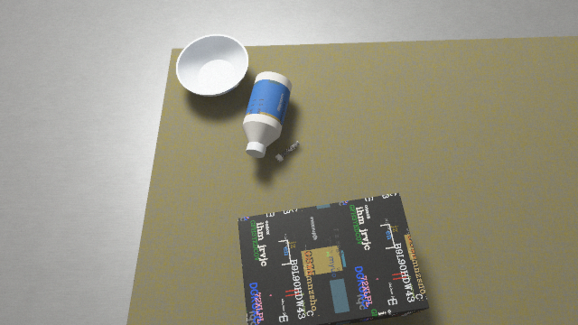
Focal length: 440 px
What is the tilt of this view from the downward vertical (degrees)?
~24°
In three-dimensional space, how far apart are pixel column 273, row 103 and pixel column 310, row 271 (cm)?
~27.1 cm
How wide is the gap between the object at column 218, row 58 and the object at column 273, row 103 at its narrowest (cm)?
~2.1 cm
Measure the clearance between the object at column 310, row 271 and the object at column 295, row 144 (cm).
~10.6 cm
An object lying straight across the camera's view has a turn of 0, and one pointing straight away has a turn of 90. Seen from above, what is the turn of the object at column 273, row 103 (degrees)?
~78°
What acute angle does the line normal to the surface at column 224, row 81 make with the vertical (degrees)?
~2°
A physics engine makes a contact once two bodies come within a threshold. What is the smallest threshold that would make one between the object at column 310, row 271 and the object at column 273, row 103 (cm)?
~11.0 cm
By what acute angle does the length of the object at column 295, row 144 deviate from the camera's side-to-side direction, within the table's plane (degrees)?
~40°
